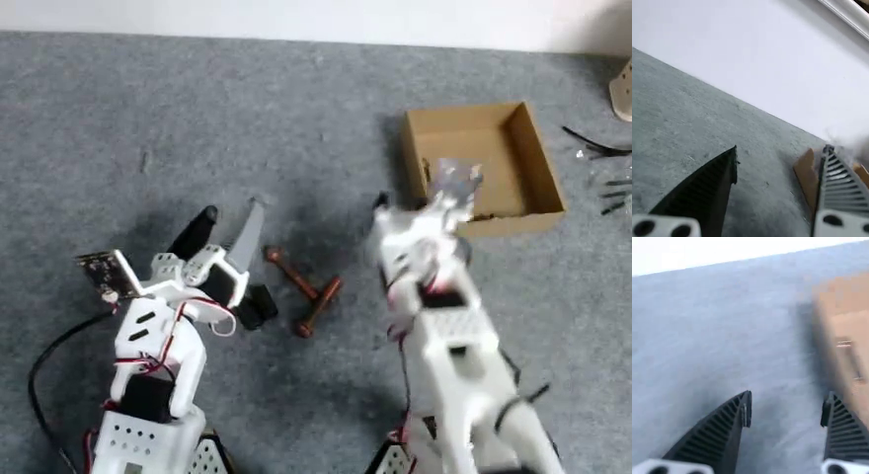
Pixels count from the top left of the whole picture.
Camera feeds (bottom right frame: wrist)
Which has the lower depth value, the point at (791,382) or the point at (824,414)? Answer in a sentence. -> Between the point at (824,414) and the point at (791,382), the nearer to the camera turns out to be the point at (824,414).
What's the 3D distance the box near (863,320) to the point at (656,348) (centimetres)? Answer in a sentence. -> The direct distance between the box near (863,320) and the point at (656,348) works out to 25.5 cm.
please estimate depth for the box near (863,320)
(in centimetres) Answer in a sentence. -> From the viewpoint of this photo, the box near (863,320) is 23.8 cm away.
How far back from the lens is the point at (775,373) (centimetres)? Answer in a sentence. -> Relative to the camera, the point at (775,373) sits at a depth of 23.1 cm.
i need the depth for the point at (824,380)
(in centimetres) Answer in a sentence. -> The distance from the camera to the point at (824,380) comes out to 21.1 cm.
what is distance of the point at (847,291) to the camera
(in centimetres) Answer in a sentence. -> The depth of the point at (847,291) is 22.3 cm.
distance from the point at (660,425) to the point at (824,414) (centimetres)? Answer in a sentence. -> Measured in 3D, the distance from the point at (660,425) to the point at (824,414) is 17.9 cm.
